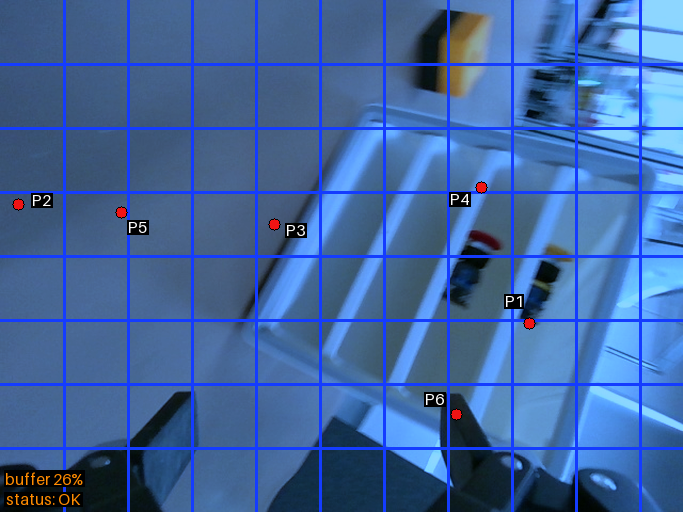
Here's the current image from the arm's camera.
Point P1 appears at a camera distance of 0.381 metres.
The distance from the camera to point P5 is 0.250 metres.
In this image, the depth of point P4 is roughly 0.393 metres.
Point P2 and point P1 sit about 0.386 metres from each other.
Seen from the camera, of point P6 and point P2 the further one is point P2.
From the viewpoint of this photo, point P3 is 0.396 metres away.
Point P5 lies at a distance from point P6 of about 0.222 metres.
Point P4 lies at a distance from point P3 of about 0.200 metres.
